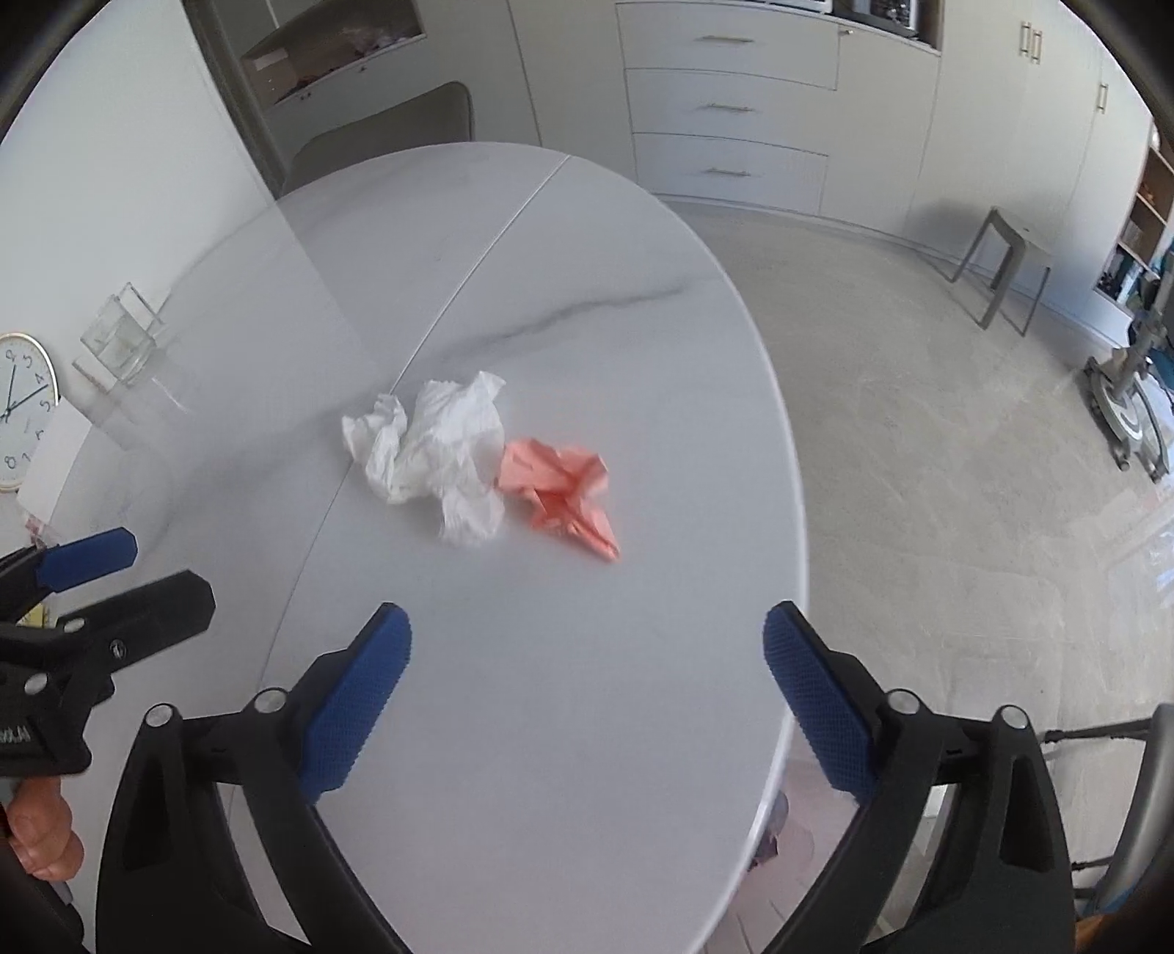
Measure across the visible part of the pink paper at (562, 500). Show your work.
True span: about 3.7 cm
Edge pixels: (549, 532), (584, 451)
Span in the image = sqrt((584 - 549)^2 + (532 - 451)^2) = 88 px
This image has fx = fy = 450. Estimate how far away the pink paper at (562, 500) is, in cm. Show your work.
Distance = focal length * true span / span in the image = 450 * 3.7 / 88 = 18.9 cm
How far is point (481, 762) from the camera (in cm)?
15.3
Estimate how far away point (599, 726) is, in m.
0.16
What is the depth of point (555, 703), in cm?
16.2
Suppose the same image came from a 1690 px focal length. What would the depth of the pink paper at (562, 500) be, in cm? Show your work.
Distance = focal length * true span / span in the image = 1690 * 3.7 / 88 = 71.1 cm
